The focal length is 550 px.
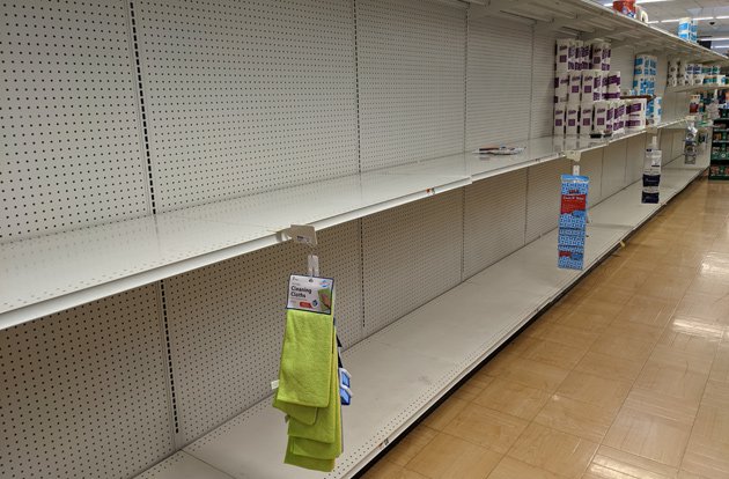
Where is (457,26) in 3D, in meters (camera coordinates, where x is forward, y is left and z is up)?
(3.21, -0.54, 1.24)

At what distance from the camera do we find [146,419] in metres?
1.80

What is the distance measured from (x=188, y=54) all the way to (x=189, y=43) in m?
0.04

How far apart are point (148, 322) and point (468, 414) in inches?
55.5

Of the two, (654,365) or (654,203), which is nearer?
(654,365)

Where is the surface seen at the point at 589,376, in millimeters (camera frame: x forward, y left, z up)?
(2742, -1115, -679)

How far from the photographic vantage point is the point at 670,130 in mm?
9391

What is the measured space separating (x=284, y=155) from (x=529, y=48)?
268cm

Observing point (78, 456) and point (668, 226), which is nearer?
point (78, 456)

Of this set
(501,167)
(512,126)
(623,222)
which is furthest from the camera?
(623,222)

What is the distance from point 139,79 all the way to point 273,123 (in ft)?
1.84

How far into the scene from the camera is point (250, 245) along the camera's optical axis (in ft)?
4.44

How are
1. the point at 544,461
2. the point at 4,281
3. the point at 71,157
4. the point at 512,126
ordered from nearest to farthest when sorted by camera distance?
the point at 4,281
the point at 71,157
the point at 544,461
the point at 512,126

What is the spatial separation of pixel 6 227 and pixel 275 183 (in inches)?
37.6

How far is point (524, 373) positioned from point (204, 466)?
1650 millimetres

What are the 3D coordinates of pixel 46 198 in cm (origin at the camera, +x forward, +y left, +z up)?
(148, 85, 11)

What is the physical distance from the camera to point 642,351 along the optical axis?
3020 millimetres

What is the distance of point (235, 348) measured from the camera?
2084 millimetres

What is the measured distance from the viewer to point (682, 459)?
2096mm

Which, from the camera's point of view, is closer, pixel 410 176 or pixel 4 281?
pixel 4 281

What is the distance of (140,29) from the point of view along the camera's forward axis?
1630 mm

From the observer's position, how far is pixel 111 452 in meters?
1.71

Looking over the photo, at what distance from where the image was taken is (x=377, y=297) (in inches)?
112
